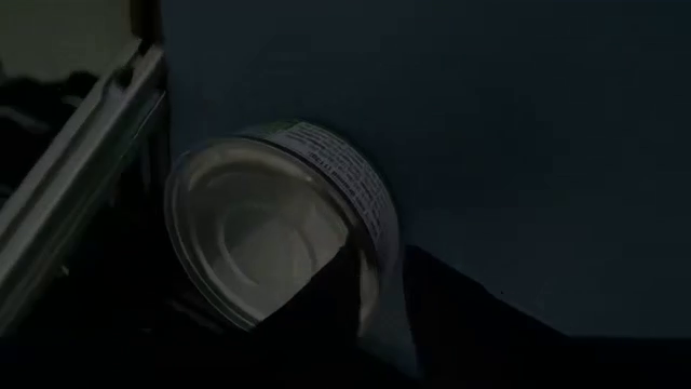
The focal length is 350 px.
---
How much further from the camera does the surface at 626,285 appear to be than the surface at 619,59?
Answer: 0.8 inches
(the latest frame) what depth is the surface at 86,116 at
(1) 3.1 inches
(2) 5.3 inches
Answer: 2
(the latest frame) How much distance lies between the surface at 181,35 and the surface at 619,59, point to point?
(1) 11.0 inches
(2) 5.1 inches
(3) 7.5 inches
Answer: 2
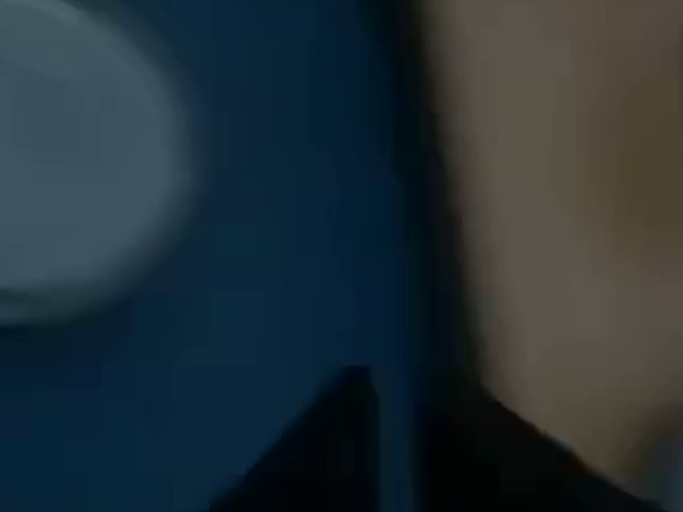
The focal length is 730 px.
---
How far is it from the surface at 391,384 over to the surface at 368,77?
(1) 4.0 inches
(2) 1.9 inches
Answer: 1
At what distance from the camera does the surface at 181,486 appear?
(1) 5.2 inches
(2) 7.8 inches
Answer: 2
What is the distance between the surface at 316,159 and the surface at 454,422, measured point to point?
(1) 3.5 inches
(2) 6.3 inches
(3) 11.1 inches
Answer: 2
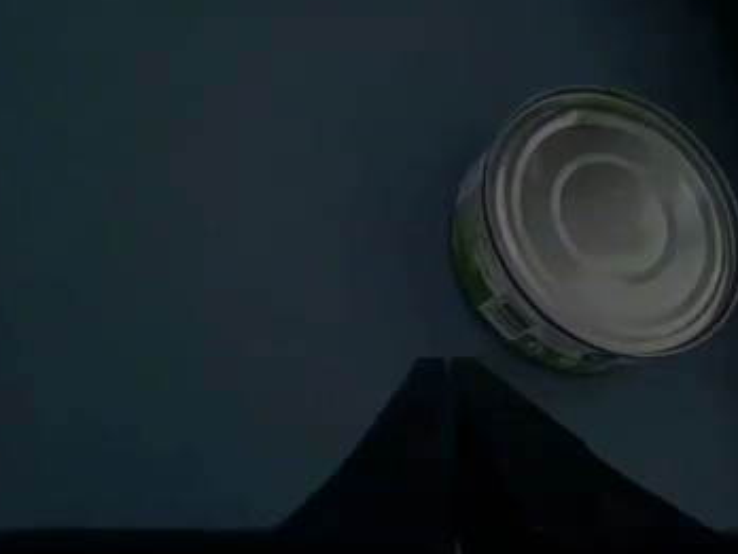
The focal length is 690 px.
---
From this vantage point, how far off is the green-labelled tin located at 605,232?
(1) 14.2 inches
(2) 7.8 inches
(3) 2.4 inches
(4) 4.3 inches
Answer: 2
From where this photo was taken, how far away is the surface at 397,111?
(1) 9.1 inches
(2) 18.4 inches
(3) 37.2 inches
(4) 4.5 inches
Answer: 1
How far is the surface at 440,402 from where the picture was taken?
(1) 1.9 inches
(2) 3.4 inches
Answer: 2
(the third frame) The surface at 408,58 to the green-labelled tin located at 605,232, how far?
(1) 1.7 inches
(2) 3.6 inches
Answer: 2
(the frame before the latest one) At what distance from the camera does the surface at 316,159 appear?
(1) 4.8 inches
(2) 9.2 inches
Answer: 2
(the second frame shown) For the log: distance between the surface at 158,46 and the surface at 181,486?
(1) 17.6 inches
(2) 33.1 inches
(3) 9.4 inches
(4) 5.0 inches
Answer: 4
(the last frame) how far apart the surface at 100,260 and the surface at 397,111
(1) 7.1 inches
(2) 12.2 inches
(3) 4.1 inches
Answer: 3
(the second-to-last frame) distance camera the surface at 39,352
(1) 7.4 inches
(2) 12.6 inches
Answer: 1
